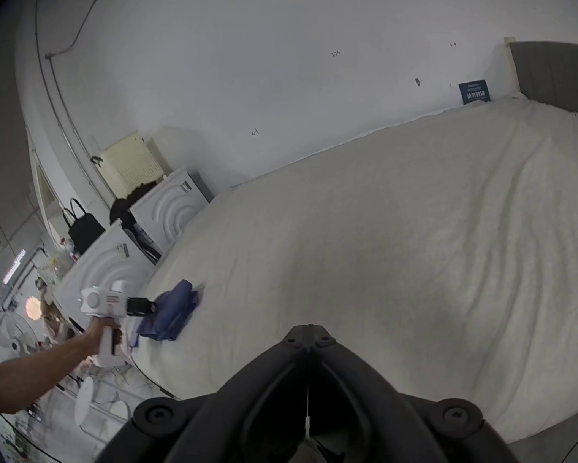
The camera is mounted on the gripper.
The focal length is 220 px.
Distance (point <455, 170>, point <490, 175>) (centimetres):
9.4
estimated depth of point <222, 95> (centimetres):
116.1
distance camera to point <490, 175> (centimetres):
31.9
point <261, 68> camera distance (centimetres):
99.4
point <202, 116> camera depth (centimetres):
129.5
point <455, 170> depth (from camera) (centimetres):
40.0
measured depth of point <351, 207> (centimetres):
51.3
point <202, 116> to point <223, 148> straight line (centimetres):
27.7
